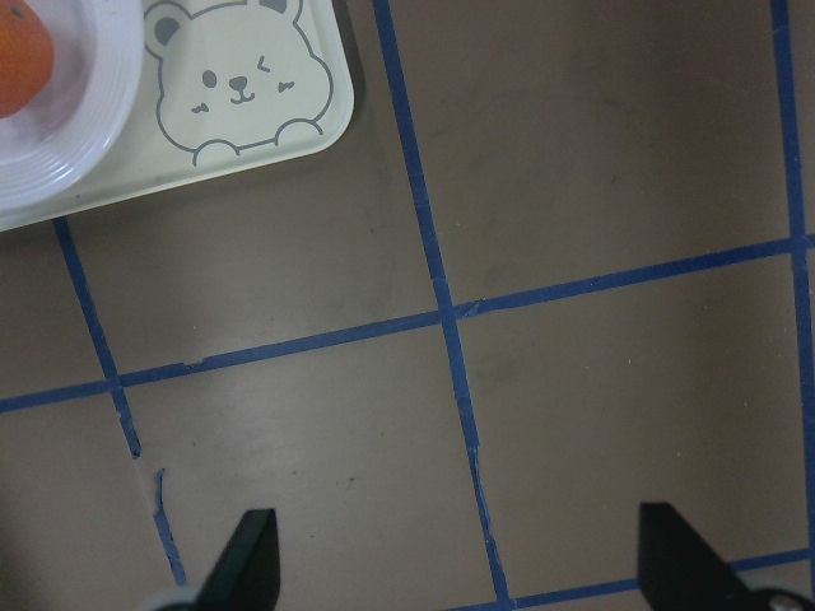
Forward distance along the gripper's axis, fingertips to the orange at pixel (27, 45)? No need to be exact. 0.19 m
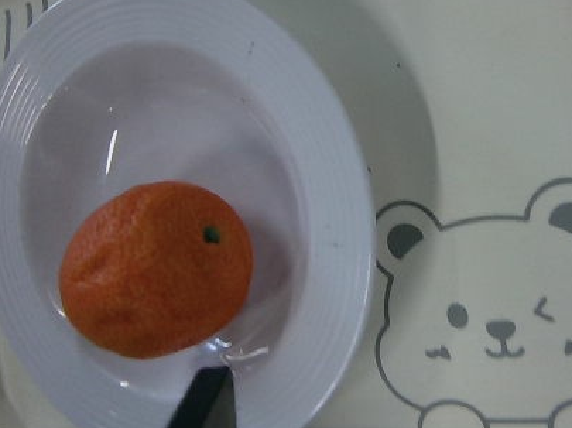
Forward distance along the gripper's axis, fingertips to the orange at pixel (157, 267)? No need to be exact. 0.09 m
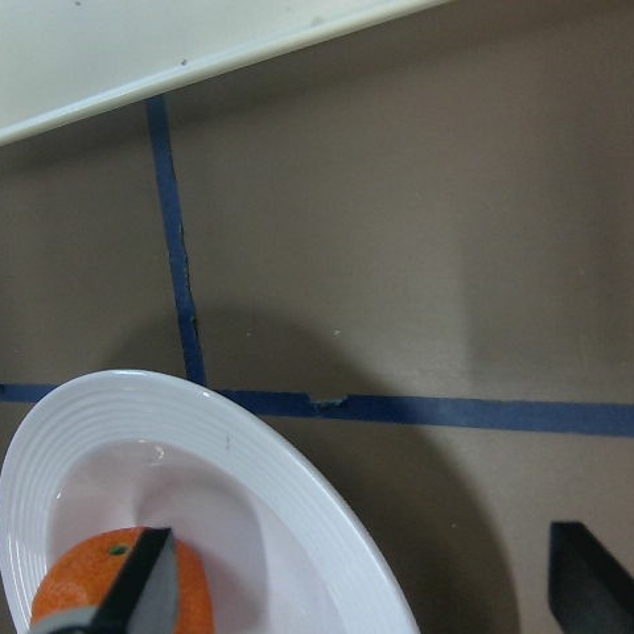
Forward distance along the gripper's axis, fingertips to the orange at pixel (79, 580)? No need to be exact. 0.06 m
